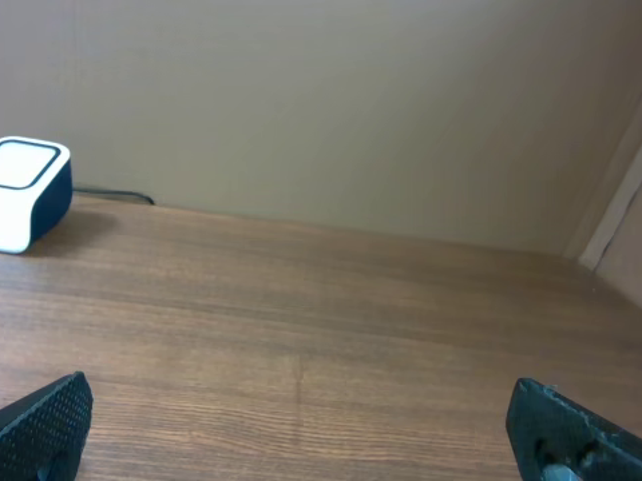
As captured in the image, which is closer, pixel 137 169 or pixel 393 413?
pixel 393 413

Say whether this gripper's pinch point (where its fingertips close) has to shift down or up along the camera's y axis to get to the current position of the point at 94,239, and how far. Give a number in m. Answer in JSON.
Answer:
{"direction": "up", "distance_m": 0.035}

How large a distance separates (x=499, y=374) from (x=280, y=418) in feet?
0.733

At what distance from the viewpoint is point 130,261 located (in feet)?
1.535

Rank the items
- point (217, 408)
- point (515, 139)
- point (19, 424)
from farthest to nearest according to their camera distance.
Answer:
point (515, 139), point (217, 408), point (19, 424)

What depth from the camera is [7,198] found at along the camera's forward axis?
0.421 m

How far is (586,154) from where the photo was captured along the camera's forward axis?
0.656 m

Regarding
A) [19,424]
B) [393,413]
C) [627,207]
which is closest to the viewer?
[19,424]

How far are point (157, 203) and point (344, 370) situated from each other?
38.6 centimetres

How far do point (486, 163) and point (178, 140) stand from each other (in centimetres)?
43.9

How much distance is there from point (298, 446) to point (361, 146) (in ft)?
1.383

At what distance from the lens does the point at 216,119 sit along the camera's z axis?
22.55 inches

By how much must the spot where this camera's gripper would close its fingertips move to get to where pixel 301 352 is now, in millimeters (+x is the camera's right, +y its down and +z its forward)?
(-13, 66, 297)

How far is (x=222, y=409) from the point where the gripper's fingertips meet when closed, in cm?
24.8

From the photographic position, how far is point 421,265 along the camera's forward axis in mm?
604

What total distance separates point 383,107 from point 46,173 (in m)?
0.421

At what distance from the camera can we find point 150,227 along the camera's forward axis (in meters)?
0.547

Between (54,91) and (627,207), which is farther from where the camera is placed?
(627,207)

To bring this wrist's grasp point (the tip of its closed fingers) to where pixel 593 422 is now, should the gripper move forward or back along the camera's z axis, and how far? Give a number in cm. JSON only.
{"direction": "back", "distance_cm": 2.2}

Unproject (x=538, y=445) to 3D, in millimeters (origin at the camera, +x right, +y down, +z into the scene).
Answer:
(42, 40, 85)

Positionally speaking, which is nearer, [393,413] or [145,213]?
[393,413]

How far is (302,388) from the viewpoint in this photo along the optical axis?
0.352m

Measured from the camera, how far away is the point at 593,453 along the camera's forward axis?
0.071 meters

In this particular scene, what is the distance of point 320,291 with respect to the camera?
0.488 m

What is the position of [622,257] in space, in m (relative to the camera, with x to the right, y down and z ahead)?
(0.454, 0.025, 0.673)

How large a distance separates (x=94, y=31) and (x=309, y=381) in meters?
0.481

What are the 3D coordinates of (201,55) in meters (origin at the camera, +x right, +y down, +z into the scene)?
(-0.151, -0.233, 0.536)
